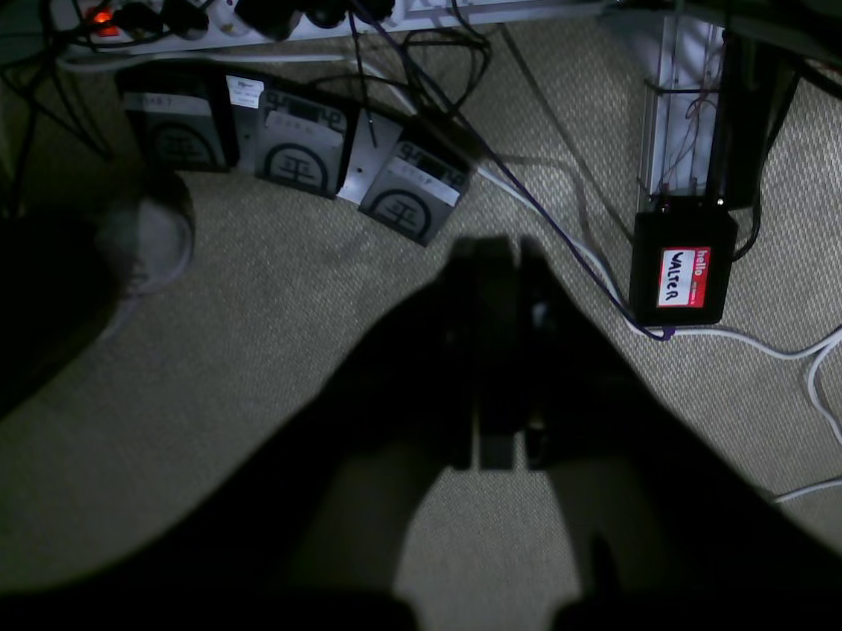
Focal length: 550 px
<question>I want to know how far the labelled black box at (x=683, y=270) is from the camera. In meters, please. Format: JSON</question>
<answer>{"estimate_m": 0.555}</answer>
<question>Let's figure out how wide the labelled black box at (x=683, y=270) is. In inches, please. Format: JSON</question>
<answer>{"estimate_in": 3.9}</answer>
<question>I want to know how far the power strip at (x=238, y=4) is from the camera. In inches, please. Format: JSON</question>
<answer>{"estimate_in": 16.2}</answer>
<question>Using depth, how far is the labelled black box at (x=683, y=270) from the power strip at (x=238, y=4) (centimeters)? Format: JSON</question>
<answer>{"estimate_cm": 46.0}</answer>
